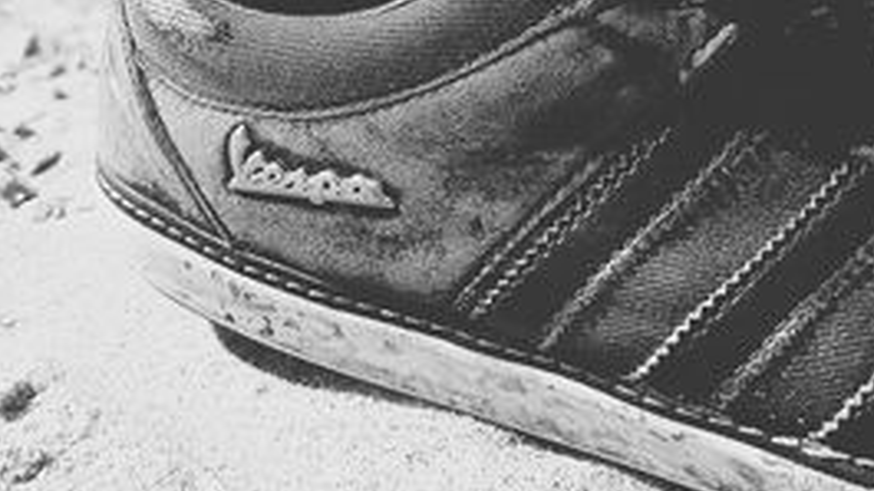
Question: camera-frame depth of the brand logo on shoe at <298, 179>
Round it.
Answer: 0.35 metres

